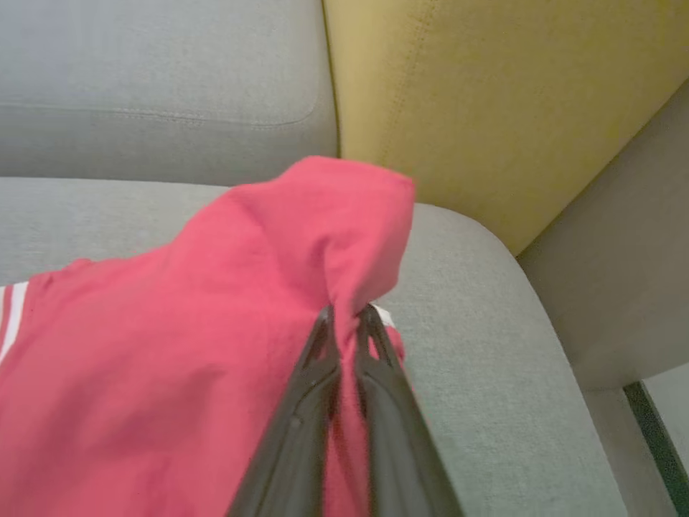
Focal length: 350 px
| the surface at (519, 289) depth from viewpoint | 323 mm |
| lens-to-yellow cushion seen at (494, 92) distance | 328 mm |
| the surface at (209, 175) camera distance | 432 mm |
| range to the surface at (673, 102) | 369 mm |
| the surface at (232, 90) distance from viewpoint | 435 mm |
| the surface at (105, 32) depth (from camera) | 434 mm |
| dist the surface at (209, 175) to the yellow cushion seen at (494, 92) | 320 mm |
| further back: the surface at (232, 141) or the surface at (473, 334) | The surface at (232, 141) |
